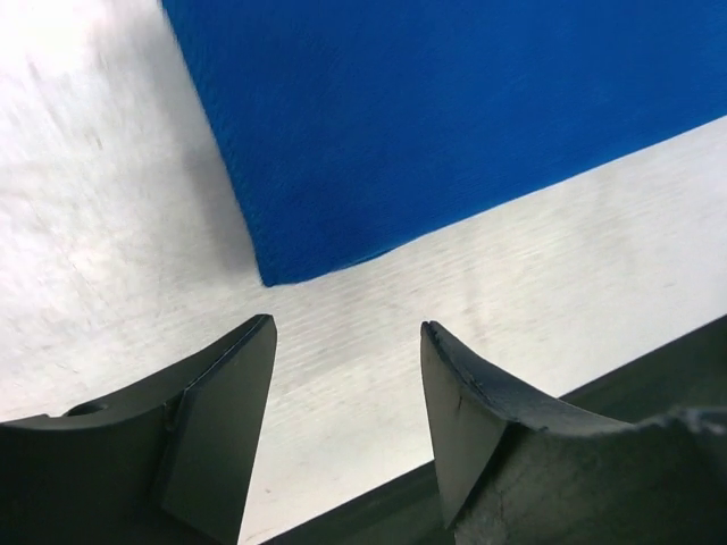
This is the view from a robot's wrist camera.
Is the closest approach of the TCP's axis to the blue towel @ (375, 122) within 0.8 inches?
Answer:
no
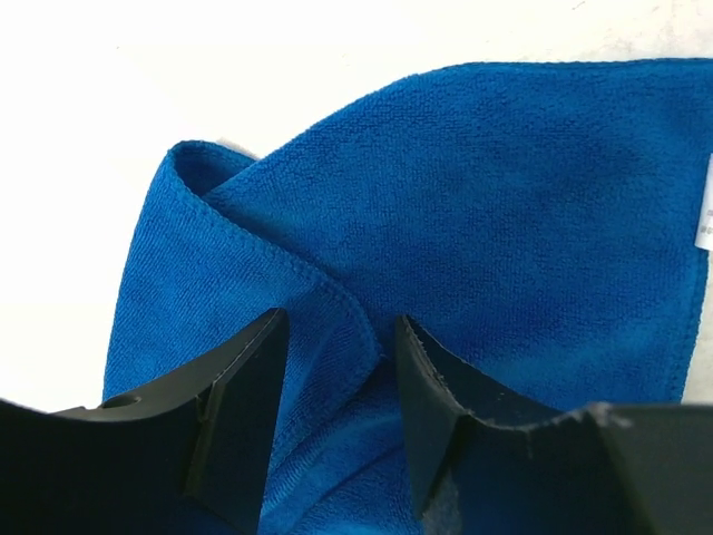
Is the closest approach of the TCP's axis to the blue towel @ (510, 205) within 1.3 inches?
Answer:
no
